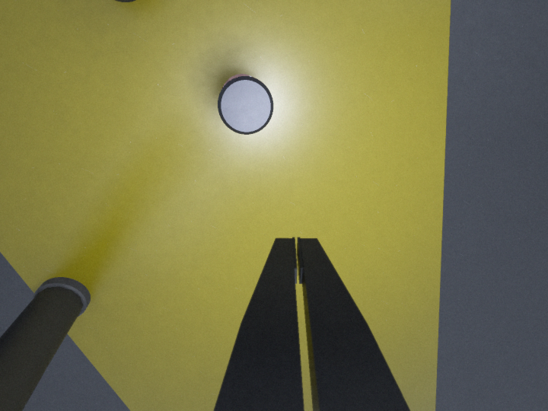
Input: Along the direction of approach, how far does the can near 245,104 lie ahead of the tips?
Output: 242 mm
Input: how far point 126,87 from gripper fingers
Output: 411 mm
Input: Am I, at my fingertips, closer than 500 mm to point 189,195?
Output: Yes
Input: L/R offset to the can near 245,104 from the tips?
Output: 47 mm to the left
